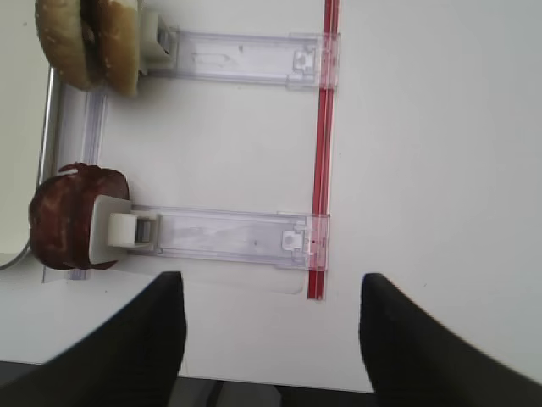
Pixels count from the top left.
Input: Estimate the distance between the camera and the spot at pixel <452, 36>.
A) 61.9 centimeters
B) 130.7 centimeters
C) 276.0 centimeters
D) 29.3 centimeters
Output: D)
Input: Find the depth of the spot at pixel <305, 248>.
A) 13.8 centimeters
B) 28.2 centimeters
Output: B)
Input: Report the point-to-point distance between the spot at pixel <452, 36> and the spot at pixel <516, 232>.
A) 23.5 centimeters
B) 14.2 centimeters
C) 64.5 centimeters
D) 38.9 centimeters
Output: B)
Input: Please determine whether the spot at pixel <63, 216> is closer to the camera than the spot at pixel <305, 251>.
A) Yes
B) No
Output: A)
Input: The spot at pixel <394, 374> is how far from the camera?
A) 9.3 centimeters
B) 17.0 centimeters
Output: A)
